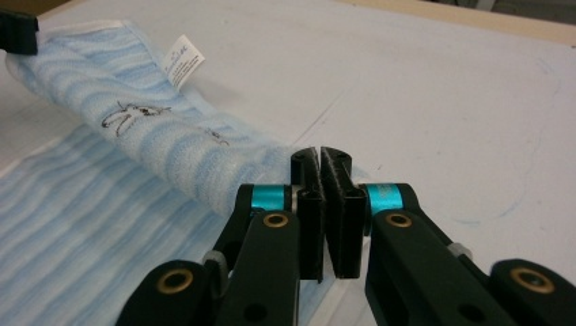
viewer distance to the spot at (211, 174): 15.5 cm
camera-to-spot at (22, 57) distance: 19.7 cm
deeper object, the spot at (94, 175) vs the spot at (14, 129): The spot at (14, 129)
the white care label at (182, 60) distance from viewpoint: 22.8 cm
estimated depth of the spot at (520, 102): 20.8 cm
spatial distance the spot at (542, 52) to the white care label at (182, 60): 28.8 cm
distance from the spot at (94, 175) to the spot at (14, 129): 12.5 cm
